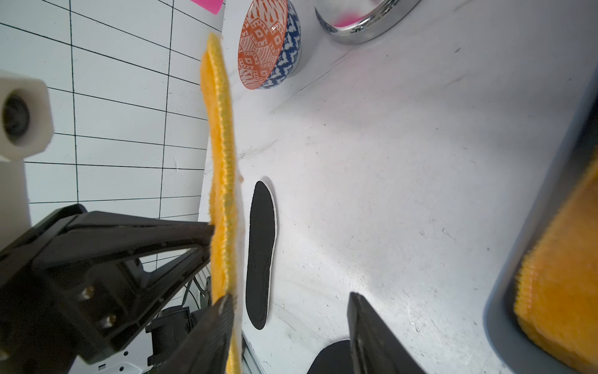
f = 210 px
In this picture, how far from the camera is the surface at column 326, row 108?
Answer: About 26.6 centimetres.
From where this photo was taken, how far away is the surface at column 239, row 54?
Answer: About 32.5 centimetres.
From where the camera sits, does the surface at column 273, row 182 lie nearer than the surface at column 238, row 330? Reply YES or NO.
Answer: NO.
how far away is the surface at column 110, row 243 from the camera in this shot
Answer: About 10.1 centimetres.
